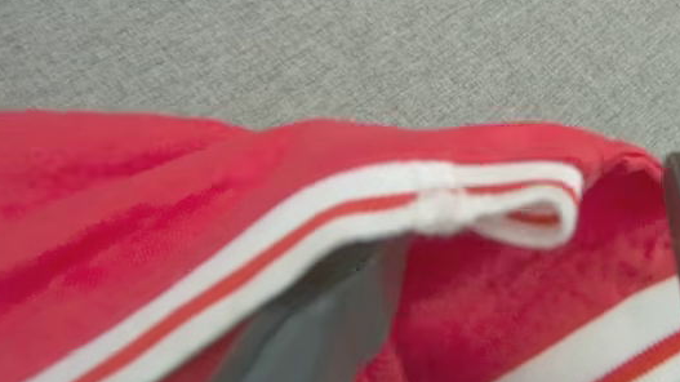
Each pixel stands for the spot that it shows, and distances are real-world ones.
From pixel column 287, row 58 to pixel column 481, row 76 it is 0.059m.
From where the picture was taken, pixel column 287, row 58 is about 0.189m away.
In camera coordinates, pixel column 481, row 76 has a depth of 0.194m.
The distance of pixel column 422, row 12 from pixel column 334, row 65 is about 0.036m.
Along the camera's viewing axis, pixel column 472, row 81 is 0.192m out.
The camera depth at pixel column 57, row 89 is 0.179m.
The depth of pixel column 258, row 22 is 0.193m.
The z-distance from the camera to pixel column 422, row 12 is 0.201m.
